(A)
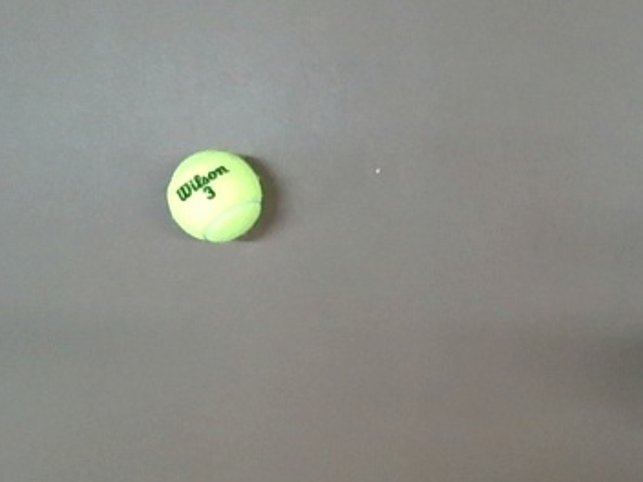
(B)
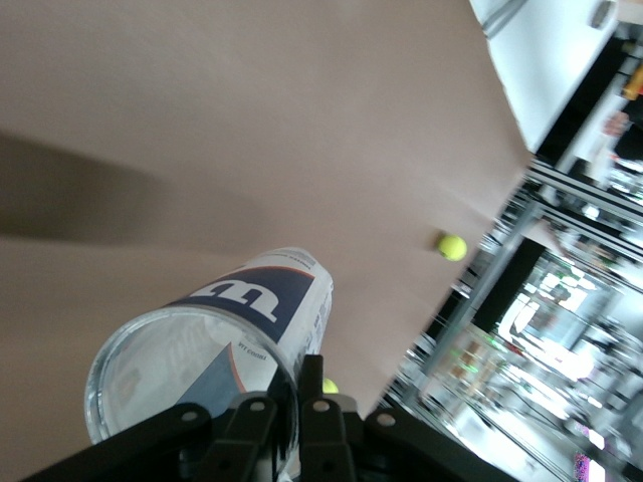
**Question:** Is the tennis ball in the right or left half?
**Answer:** Right.

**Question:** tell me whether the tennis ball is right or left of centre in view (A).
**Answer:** Left.

